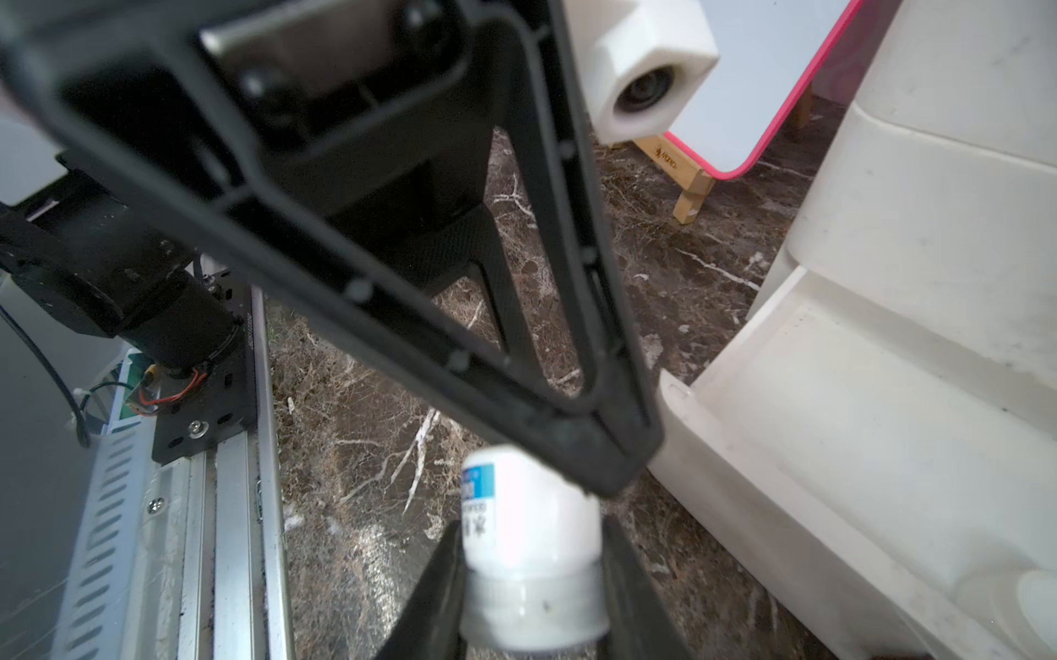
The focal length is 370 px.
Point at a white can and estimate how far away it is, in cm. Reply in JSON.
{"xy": [534, 608], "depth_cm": 7.3}
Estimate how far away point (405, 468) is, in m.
0.26
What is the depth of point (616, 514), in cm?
22.2
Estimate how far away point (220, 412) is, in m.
0.29
